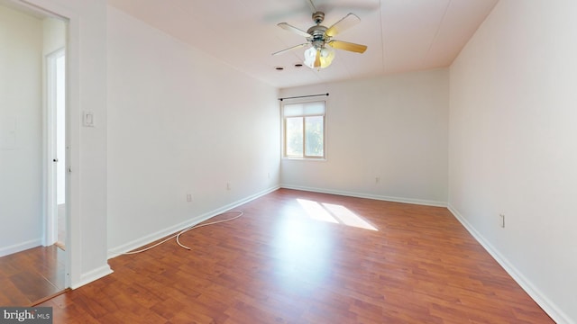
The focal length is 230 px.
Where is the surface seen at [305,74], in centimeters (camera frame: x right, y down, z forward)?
(32, -170, 437)

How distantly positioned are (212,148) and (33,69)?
6.78 ft

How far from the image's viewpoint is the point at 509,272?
78.2 inches

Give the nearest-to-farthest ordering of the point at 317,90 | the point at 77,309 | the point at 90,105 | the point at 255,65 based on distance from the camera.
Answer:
1. the point at 77,309
2. the point at 90,105
3. the point at 255,65
4. the point at 317,90

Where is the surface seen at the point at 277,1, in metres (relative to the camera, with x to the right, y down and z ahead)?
(-0.10, -1.50, 2.11)

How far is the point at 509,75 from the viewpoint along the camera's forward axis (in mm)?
2006

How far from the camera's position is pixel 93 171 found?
1.91 m

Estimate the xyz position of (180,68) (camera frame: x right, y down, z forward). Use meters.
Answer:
(-1.41, -1.22, 2.96)

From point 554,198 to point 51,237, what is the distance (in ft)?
15.0

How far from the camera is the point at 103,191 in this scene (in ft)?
6.53

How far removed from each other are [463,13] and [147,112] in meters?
3.52

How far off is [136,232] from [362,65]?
406 centimetres

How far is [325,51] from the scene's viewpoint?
2504 millimetres

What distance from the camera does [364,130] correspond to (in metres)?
4.77

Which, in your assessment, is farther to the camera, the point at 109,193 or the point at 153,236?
the point at 153,236

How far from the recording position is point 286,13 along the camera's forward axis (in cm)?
231

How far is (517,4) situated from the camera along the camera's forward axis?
1.88 metres

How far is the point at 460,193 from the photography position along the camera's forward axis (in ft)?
11.1

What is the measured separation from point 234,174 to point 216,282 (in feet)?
7.83

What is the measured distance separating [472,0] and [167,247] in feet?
12.9

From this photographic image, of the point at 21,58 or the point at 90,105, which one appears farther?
the point at 21,58

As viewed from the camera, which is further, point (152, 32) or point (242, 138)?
point (242, 138)

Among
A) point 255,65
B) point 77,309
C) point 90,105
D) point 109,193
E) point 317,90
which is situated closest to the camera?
point 77,309
